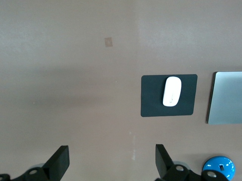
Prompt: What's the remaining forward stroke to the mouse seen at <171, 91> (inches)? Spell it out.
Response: Fourteen inches

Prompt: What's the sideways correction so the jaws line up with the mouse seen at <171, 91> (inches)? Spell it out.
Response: Seven inches right

